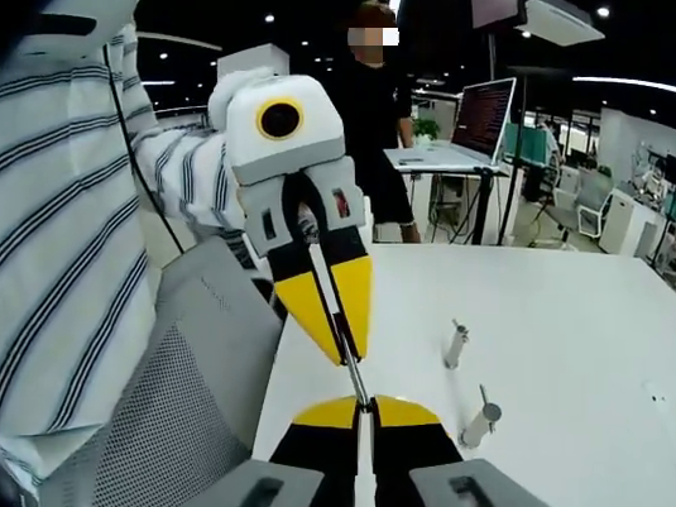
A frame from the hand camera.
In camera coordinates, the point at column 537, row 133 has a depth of 49.7 inches.
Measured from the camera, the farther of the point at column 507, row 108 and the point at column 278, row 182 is the point at column 507, row 108.
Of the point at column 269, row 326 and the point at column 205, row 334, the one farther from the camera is the point at column 269, row 326.
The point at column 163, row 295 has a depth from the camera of 9.4 inches.
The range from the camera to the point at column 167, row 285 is 9.7 inches.
